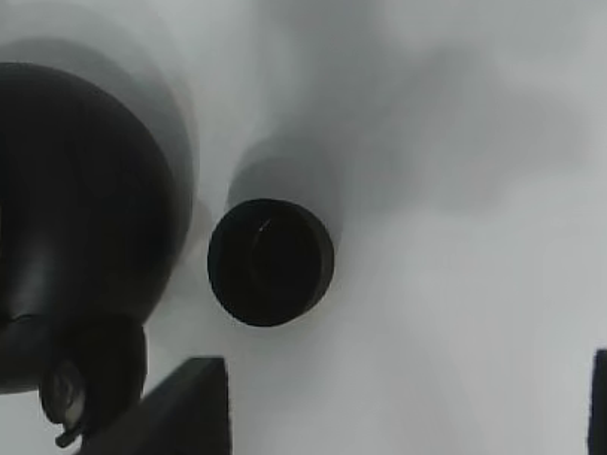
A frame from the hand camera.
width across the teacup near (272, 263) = 50 mm.
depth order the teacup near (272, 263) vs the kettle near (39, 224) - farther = The teacup.
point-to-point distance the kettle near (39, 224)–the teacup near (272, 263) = 90 mm.
